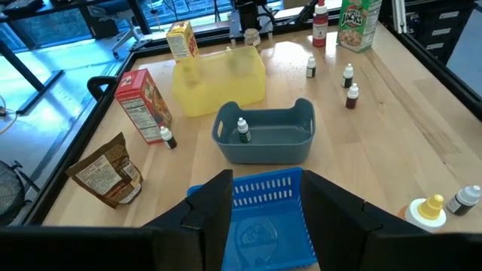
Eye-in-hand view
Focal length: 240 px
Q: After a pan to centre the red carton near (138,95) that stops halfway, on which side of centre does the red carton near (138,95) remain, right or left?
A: left
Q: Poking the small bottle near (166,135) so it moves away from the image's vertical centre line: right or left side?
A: right
